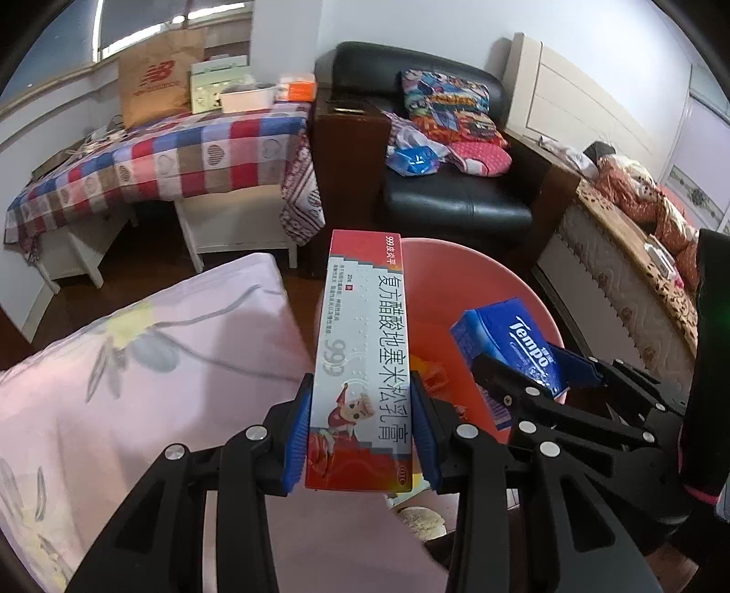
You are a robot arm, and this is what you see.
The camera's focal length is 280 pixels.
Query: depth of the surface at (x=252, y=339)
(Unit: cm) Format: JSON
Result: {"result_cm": 21.6}
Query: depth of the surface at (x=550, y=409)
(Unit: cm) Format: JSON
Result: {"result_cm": 8.9}
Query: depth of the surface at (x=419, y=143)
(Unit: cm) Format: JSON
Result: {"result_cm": 78.4}
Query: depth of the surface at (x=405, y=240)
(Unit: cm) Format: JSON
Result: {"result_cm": 27.4}
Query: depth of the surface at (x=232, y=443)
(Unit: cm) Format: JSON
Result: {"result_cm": 7.0}
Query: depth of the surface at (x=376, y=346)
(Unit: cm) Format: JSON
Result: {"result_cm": 11.8}
